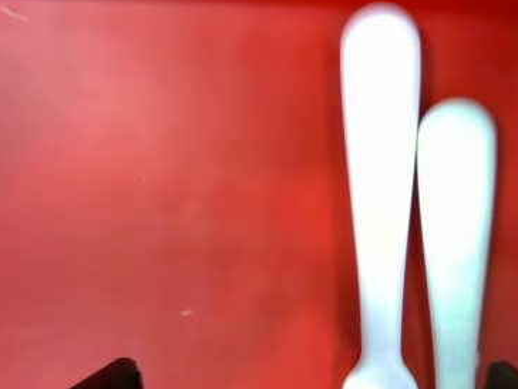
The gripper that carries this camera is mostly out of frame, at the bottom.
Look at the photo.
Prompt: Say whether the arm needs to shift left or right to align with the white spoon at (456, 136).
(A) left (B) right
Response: (B) right

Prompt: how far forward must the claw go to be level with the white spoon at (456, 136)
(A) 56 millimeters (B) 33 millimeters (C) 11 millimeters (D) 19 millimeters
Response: (A) 56 millimeters

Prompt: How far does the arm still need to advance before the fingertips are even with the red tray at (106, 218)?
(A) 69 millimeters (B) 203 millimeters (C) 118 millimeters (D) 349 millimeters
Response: (A) 69 millimeters

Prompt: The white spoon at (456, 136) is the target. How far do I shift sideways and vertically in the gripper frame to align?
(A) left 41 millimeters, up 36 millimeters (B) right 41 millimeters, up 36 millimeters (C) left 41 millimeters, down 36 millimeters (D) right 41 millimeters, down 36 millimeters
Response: (B) right 41 millimeters, up 36 millimeters

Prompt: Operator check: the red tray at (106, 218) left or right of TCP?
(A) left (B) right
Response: (A) left

